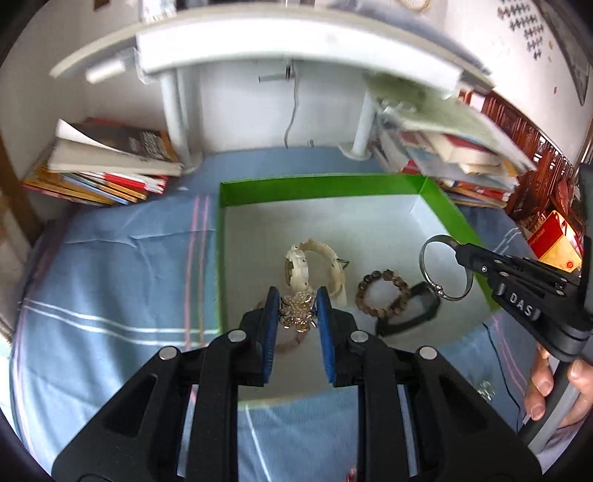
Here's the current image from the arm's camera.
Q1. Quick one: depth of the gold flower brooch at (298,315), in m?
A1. 0.118 meters

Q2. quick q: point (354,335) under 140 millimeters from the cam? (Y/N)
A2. Y

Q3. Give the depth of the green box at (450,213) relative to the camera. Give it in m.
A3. 0.244 meters

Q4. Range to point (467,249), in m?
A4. 0.158 meters

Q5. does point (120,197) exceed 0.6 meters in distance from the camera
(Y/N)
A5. N

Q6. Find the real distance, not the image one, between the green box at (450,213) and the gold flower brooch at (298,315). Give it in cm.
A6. 24.5 centimeters

